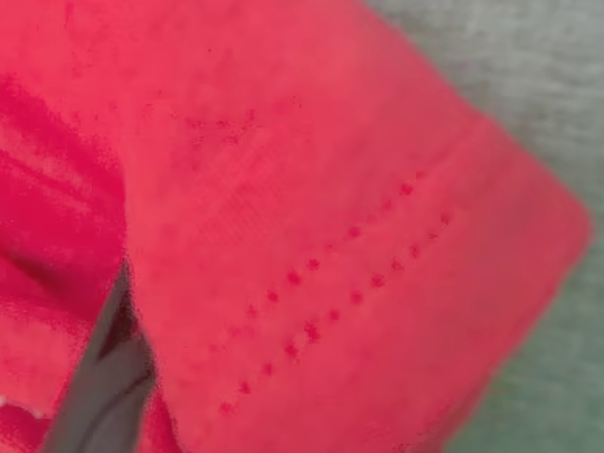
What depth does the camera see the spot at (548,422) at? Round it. 10 cm
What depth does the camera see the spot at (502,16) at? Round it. 10 cm
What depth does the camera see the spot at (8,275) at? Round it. 11 cm
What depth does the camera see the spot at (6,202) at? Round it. 11 cm
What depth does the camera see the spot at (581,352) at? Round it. 10 cm
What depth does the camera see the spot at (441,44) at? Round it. 10 cm
